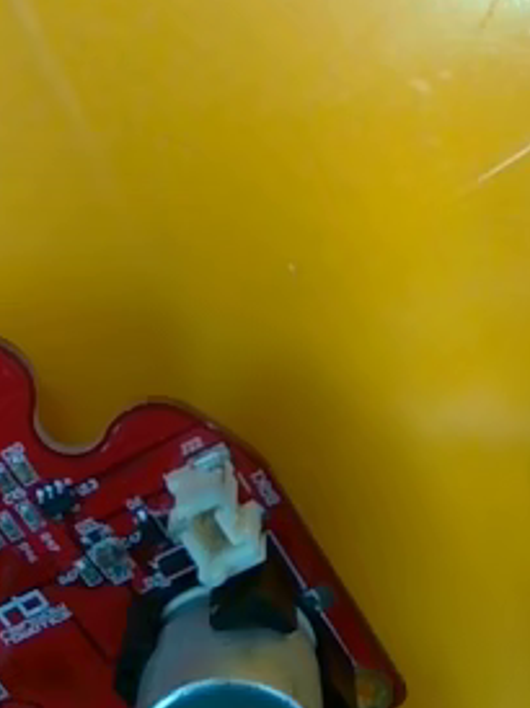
Seen from the camera, the point at column 99, row 288 lies at a depth of 0.097 m.
Relative to the camera, the point at column 267, row 275 sits at a depth of 0.095 m.
The distance between the lens and the point at column 29, row 125 is 0.094 m.
The distance from the camera to the point at column 24, row 580 is 0.092 m.
